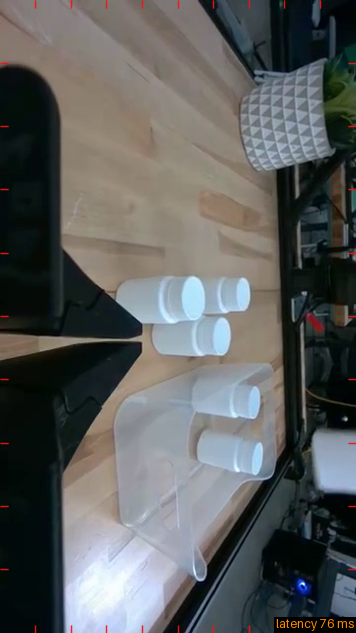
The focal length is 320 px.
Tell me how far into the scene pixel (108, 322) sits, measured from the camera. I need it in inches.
3.1

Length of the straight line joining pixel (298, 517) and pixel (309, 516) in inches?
6.0

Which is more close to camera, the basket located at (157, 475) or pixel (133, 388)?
basket located at (157, 475)

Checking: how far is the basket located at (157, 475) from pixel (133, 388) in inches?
3.3

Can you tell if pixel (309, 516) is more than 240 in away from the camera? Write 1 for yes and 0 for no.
0

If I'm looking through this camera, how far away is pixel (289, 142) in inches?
19.7

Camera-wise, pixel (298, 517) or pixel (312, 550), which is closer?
pixel (312, 550)

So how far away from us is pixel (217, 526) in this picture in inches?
17.5

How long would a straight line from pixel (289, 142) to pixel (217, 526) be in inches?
22.8

